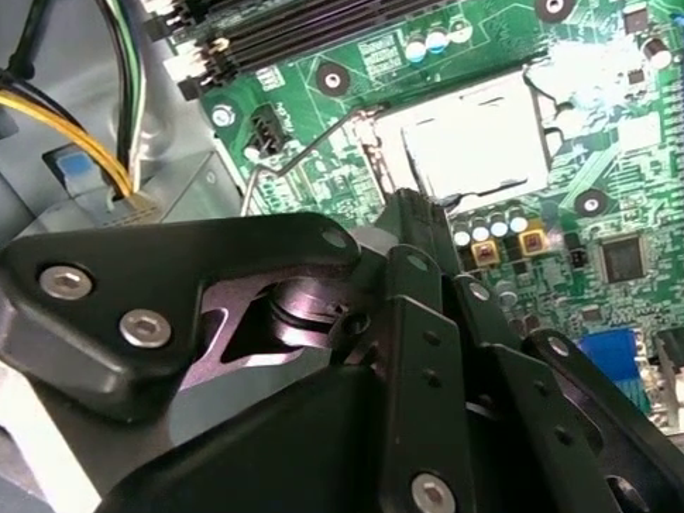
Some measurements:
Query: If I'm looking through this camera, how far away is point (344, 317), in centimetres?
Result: 11.3 centimetres
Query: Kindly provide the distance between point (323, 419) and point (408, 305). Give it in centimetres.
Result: 2.9 centimetres
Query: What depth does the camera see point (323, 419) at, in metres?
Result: 0.076 metres
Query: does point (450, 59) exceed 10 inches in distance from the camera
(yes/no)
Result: No
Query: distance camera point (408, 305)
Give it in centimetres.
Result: 9.8 centimetres
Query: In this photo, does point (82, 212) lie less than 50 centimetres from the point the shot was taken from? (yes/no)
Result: Yes
